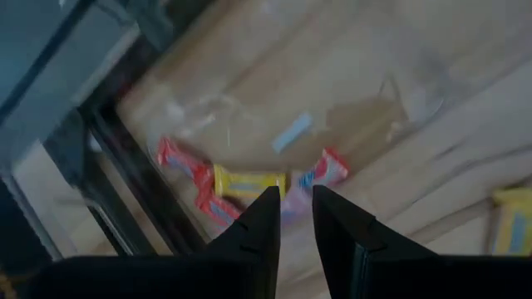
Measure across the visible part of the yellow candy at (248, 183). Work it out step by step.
Physical size ≈ 2.0 cm
Opposite edges: (247, 197), (250, 173)
Size in the image = √((250 - 247)² + (197 - 173)²) = 24 px
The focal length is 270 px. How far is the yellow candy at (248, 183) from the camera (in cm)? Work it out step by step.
Depth = focal length × physical size / size in the image = 270 × 2.0 / 24 = 22.5 cm
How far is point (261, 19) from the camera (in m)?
0.21
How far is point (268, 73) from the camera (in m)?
0.21
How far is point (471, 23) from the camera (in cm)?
17.3
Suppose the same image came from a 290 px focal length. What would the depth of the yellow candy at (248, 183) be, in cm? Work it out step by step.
Depth = focal length × physical size / size in the image = 290 × 2.0 / 24 = 24.2 cm
